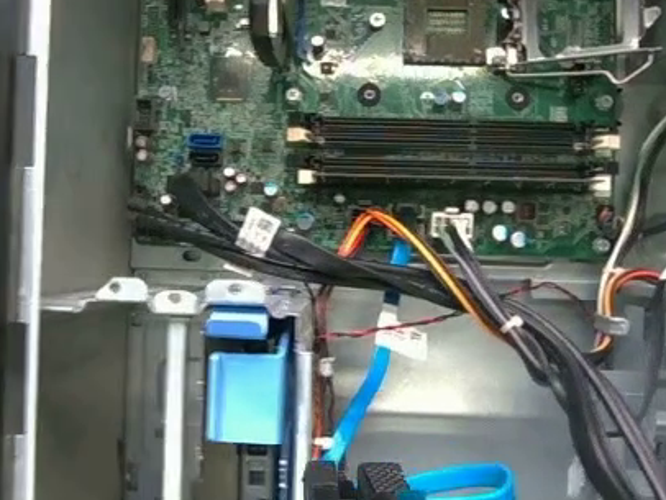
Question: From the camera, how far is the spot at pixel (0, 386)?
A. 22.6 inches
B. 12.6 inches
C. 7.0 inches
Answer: C

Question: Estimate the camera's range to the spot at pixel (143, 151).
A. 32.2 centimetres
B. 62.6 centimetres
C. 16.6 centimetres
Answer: A

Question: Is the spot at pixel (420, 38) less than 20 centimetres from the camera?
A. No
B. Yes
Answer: A

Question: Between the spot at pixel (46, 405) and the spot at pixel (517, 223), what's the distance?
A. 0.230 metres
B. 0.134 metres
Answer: A

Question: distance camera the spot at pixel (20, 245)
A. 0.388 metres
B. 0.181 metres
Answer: B

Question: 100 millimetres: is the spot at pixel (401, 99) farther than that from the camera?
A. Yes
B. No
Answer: A

